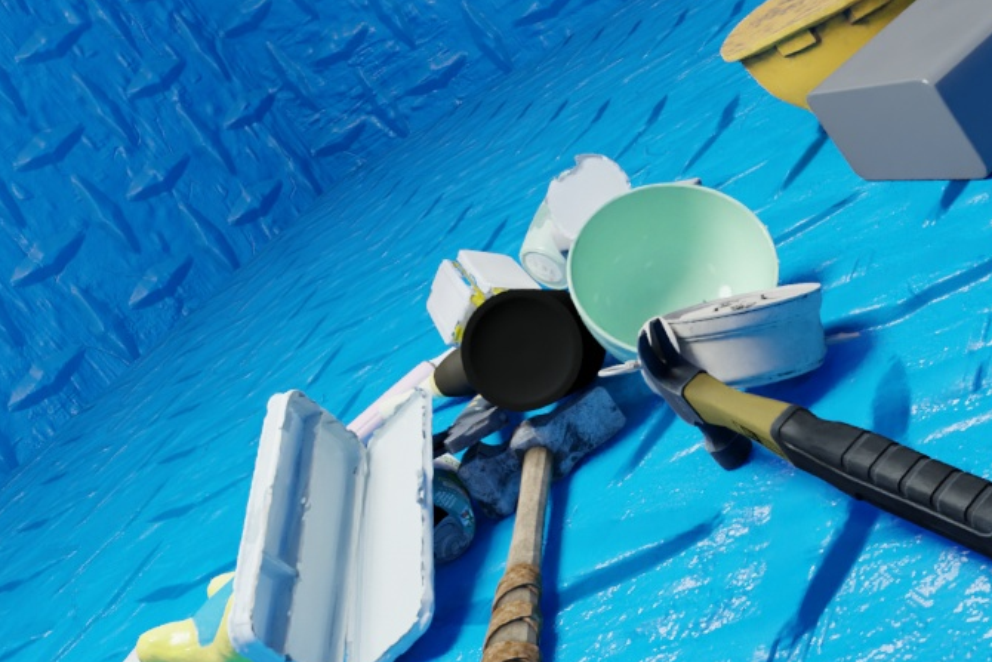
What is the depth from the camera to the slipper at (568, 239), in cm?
125.2
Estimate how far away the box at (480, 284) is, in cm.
143.1
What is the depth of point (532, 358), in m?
0.995
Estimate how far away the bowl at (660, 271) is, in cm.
98.0
